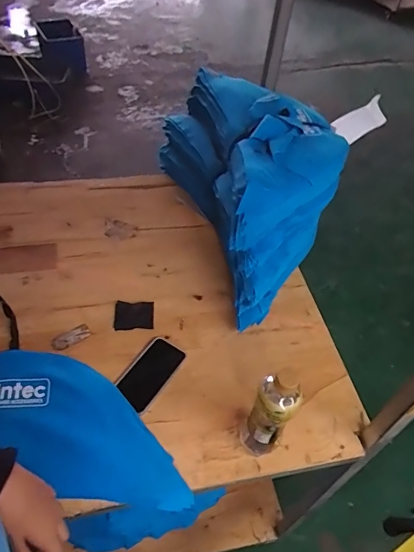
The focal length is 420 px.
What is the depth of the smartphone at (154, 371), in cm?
76.5
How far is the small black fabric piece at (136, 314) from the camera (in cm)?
84.5
